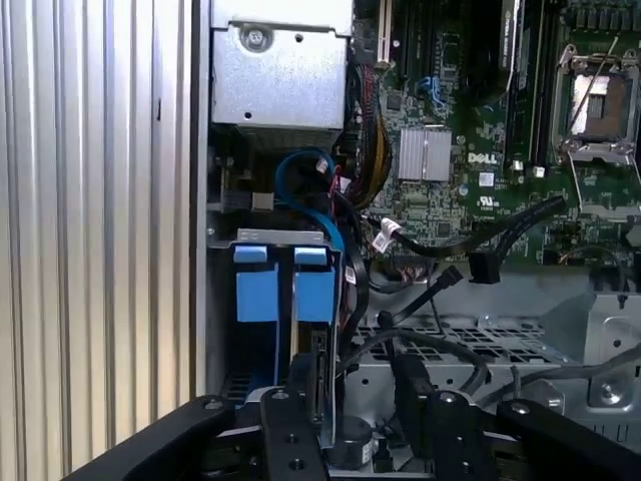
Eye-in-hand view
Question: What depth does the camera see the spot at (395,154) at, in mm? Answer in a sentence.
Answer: The distance from the camera to the spot at (395,154) is 335 mm.

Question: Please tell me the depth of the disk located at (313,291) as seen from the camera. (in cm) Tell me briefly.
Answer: The disk located at (313,291) sits 20.6 cm from the camera.

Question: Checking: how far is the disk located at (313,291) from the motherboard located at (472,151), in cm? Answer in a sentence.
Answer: The disk located at (313,291) and the motherboard located at (472,151) sit about 21.8 cm from each other.

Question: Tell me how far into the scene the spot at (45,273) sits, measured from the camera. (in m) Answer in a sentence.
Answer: In this image, the depth of the spot at (45,273) is roughly 0.345 m.

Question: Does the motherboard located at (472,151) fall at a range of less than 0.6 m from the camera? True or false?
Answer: True.

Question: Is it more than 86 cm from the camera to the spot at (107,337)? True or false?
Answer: False.

